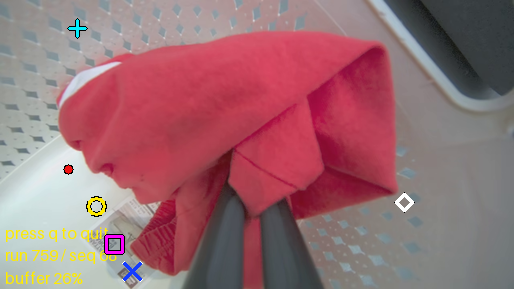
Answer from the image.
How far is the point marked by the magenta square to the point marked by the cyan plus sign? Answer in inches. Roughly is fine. approximately 6 inches
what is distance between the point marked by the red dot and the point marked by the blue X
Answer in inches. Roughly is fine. approximately 4 inches
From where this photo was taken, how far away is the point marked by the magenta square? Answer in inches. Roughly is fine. approximately 6 inches
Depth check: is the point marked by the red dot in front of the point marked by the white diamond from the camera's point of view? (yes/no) no
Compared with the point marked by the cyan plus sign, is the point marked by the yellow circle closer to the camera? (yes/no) no
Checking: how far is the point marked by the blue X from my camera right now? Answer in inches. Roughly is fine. approximately 6 inches
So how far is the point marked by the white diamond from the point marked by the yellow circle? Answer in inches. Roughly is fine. approximately 8 inches
